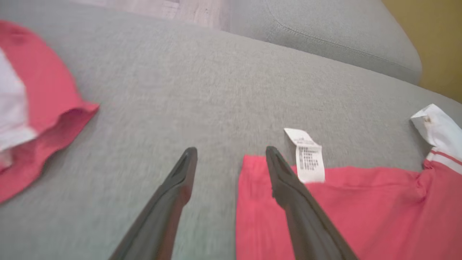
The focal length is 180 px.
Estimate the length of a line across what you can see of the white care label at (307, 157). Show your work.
Physical size ≈ 5.7 cm
Edges: (300, 129), (315, 182)
Apparent size = √((315 - 300)² + (182 - 129)²) = 55 px
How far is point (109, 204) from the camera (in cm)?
12.3
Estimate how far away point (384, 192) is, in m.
0.167
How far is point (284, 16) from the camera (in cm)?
40.2
